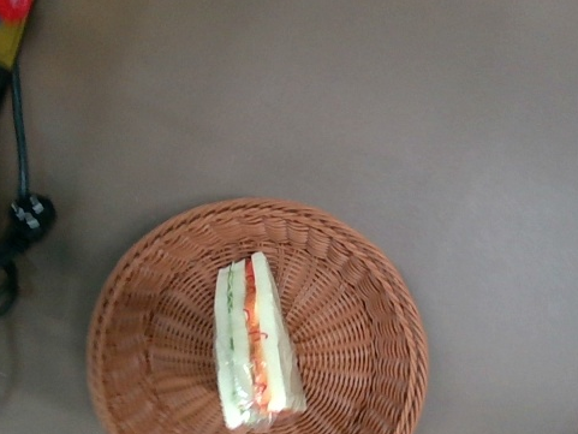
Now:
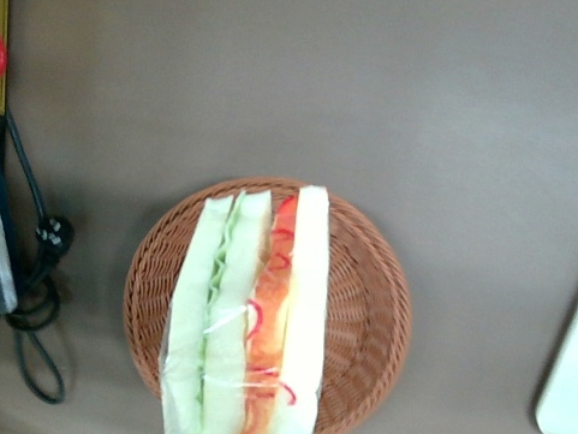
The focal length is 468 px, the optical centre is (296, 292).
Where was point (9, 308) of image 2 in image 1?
out of view
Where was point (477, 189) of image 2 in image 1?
[517, 268]
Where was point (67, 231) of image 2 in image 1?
[49, 216]
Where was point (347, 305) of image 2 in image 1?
[352, 367]
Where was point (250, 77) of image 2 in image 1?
[298, 94]
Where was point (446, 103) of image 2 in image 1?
[502, 170]
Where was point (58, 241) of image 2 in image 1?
[35, 224]
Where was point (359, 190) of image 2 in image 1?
[390, 242]
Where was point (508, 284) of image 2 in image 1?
[531, 379]
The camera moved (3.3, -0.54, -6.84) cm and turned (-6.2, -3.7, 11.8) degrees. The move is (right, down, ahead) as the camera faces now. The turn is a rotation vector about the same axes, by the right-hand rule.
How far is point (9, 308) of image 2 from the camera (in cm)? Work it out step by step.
In image 1: out of view, so can't triangulate
Estimated depth ≈ 43.9 cm
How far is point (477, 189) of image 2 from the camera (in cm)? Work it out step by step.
In image 1: (517, 268)
Lens distortion: small
Without the rotation = (517, 268) rotated by (6.2, 3.7, -11.8) degrees = (544, 165)
Parallax in x = 544 − 477 = 67 px
Pixels from centre = 544 − 296 = 248 px
Depth = (focal length × move right − pixels from centre × move ahead) / parallax = (468 × 3.3 − 248 × (-6.84)) / 67 = (1544.4 − (-1696.32)) / 67 = 3240.72 / 67 = 48.4 cm
